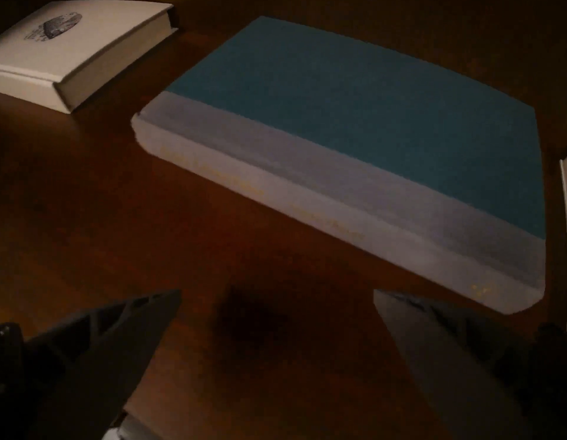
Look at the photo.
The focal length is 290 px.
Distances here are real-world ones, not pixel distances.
How far are pixel (429, 167) and pixel (369, 369) from each other? Roughly is fine. Don't use digits. -> Eleven centimetres
How far are pixel (429, 196) and pixel (234, 16) from each other? Roughly is fine. Don't use digits. -> Twenty-five centimetres
How far are pixel (522, 267) and pixel (304, 35) from each other? Roughly is fine. Don't use digits. -> Twenty-two centimetres
How far from the camera would you say pixel (307, 18) is? Roughly is fine. Don't use digits. -> Twenty-three centimetres
Pixel (522, 267) further away than pixel (304, 35)? True or false? -> False
How far does the camera sit from pixel (429, 196)? Roughly is fine. Don't use digits. -> Fourteen centimetres
I'd like the distance from the camera to pixel (369, 369). Roughly is fine. Don't use digits. -> Thirteen centimetres
